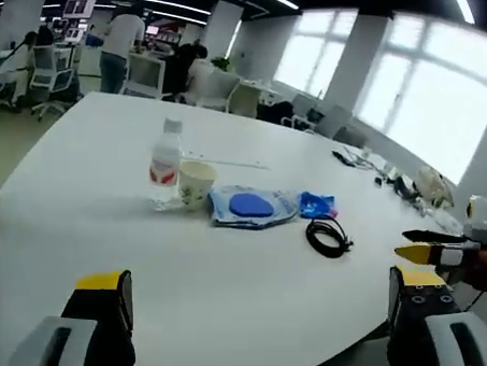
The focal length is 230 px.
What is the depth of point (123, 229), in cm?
32.9
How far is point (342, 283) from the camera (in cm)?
39.3
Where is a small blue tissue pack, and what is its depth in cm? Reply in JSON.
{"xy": [239, 206], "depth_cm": 48.7}
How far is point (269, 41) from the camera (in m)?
4.757
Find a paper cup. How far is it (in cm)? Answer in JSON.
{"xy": [196, 176], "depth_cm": 43.1}
